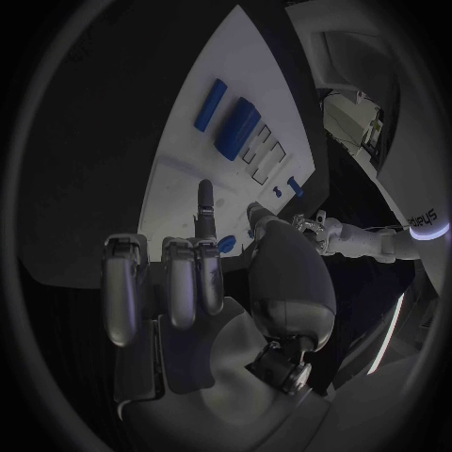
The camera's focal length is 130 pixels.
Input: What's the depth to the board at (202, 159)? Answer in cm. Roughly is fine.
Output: 17 centimetres.
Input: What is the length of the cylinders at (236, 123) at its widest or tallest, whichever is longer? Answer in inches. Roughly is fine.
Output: It's 2 inches long.
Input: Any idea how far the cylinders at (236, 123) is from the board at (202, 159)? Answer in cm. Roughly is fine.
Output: About 6 centimetres.
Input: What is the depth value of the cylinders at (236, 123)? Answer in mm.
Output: Roughly 127 millimetres from the viewpoint.
